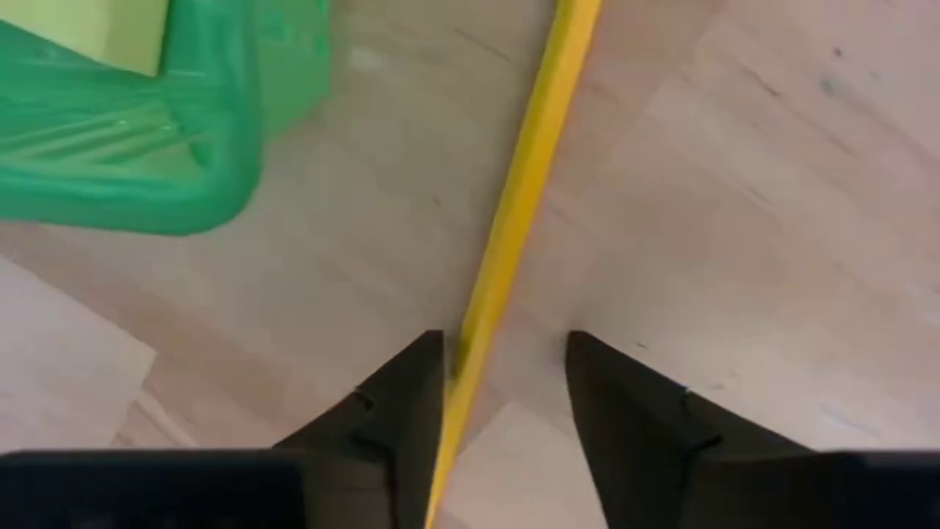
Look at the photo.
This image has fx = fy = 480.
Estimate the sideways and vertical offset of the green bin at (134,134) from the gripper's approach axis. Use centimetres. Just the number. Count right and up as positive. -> -8.1, 4.7
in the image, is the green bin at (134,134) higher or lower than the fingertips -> higher
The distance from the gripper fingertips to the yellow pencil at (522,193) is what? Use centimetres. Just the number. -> 3.6
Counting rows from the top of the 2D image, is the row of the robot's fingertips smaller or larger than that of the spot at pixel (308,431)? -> smaller
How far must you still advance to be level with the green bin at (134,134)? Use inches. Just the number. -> 0.4
